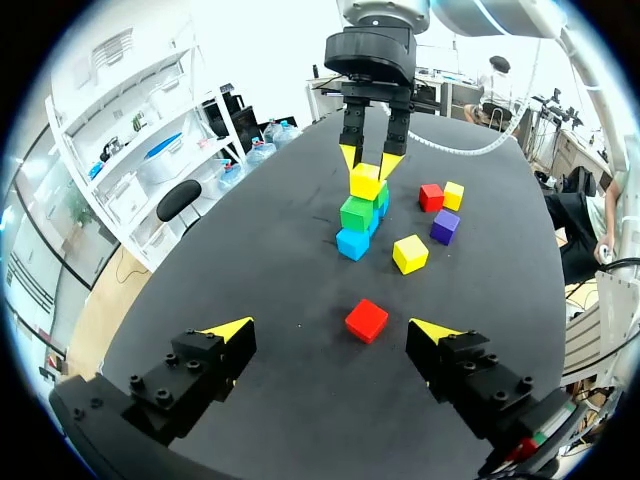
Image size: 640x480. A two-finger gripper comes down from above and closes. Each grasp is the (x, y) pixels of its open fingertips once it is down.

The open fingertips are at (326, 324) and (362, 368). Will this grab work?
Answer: No

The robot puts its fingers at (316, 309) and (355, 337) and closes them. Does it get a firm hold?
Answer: No

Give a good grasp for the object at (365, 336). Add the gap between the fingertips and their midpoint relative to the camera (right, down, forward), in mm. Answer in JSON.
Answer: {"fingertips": [[346, 311], [387, 339]], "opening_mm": 54, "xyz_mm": [38, 83, 204]}

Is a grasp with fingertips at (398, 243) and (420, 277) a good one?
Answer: Yes

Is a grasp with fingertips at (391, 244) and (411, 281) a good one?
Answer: Yes

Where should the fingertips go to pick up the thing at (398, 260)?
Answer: [[381, 268], [427, 242]]

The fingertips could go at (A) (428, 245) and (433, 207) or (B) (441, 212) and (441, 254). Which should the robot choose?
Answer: B

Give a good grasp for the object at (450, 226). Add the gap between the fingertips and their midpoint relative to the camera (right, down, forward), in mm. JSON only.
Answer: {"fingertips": [[427, 223], [460, 240]], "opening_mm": 54, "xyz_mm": [158, -18, 261]}

